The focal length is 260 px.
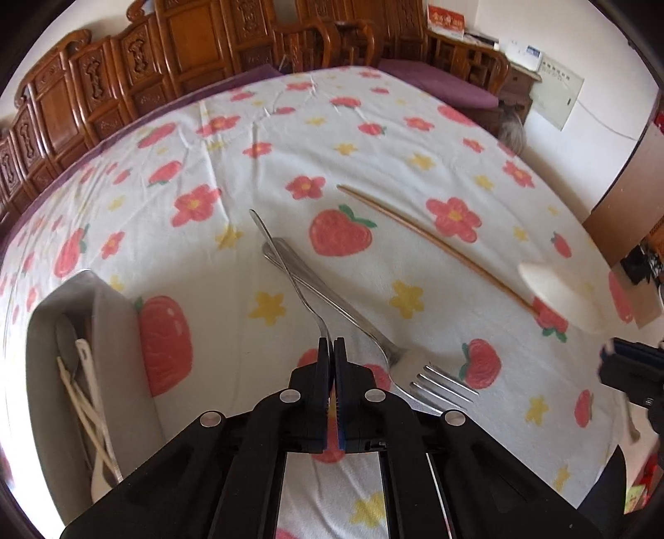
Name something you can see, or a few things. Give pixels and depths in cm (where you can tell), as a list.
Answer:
- flower-and-strawberry printed cloth [372, 173]: 22.9 cm
- grey rectangular utensil box [108, 331]
- silver metal fork [372, 335]: 15.6 cm
- brown wooden chopstick [434, 240]: 19.1 cm
- thin silver metal spoon [286, 265]: 17.9 cm

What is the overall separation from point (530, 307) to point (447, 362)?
0.095 m

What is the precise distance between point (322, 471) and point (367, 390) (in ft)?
0.254

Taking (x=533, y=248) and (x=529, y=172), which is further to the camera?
(x=529, y=172)

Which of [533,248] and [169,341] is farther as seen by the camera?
[533,248]

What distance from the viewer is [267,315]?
162 mm

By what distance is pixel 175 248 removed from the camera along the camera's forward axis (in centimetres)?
18.8

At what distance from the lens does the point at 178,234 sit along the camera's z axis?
19.6 cm

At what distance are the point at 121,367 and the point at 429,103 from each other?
0.522 meters

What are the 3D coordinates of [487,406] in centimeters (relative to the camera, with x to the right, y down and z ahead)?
(10.2, 8.1, 13.0)

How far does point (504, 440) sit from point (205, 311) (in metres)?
0.226

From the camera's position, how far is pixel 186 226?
0.200 metres

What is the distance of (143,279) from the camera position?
17.4 cm

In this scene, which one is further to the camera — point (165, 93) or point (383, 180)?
point (165, 93)

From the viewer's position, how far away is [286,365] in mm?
146

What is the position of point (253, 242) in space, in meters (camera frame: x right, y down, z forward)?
(-0.060, -0.031, 0.189)

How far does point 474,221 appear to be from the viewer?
0.665ft

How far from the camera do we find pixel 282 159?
0.792 ft
